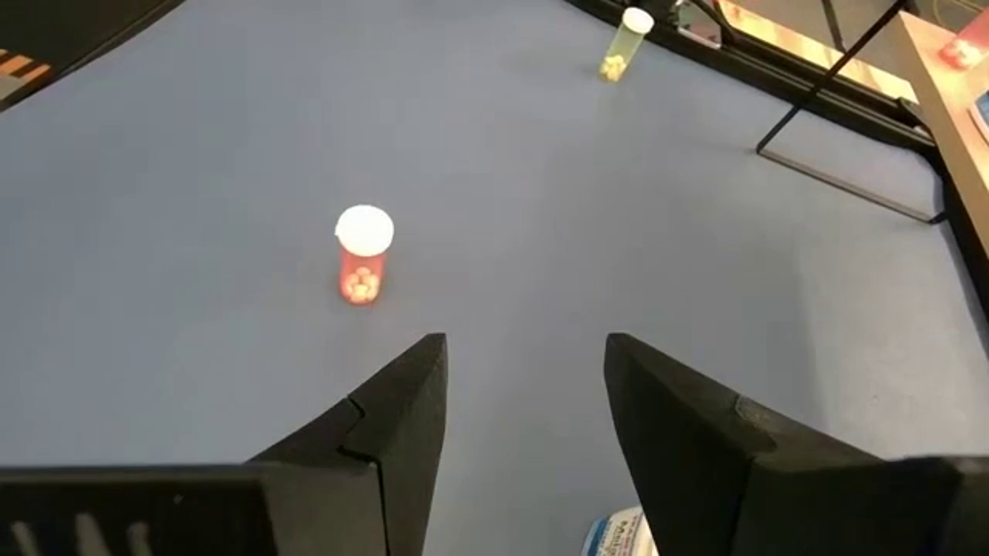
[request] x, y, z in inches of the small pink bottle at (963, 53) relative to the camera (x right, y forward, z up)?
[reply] 12.3, 13.0, 5.7
